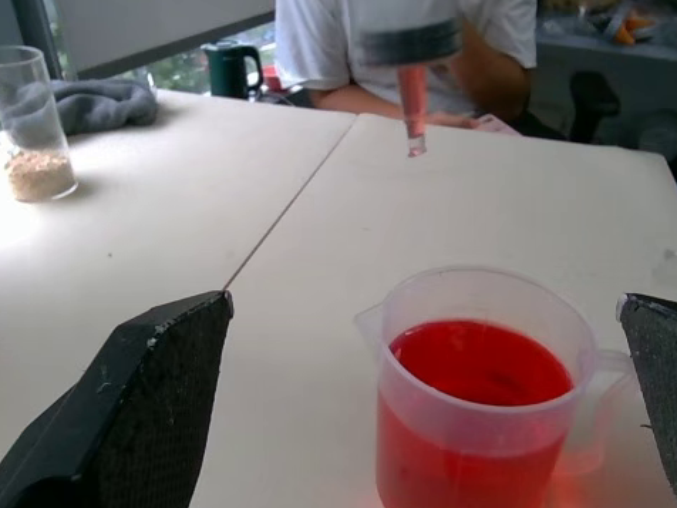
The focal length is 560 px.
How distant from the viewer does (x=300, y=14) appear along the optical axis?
95.2 cm

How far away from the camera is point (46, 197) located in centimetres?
52.7

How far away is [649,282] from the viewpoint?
431mm

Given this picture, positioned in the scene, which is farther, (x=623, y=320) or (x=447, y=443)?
(x=447, y=443)

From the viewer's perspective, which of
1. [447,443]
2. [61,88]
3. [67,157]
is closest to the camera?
[447,443]

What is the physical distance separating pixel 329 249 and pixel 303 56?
24.59 inches

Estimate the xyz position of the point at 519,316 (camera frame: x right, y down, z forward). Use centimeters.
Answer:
(8.7, 3.0, 26.3)

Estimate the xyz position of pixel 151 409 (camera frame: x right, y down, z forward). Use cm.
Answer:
(-2.3, 2.0, 7.1)

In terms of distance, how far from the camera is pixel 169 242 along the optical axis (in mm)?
472

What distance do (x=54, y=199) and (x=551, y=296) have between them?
456 mm

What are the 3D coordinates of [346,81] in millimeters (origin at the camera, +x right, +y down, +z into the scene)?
(15, -313, 1028)

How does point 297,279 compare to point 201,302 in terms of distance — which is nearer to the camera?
point 201,302

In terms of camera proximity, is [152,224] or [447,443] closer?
[447,443]

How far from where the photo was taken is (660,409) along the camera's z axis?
0.279ft

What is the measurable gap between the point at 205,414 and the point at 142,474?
0.85 inches

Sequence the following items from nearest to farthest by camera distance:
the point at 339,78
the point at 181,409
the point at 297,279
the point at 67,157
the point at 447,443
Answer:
1. the point at 181,409
2. the point at 447,443
3. the point at 297,279
4. the point at 67,157
5. the point at 339,78

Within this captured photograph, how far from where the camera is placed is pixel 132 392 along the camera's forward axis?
0.221ft

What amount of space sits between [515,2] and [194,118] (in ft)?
2.00

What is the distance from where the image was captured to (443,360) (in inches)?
10.37

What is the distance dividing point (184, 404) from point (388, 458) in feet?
0.60

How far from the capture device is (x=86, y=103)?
2.151ft

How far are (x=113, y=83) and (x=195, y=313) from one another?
70.4cm

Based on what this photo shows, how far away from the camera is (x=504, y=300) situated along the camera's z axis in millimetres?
267
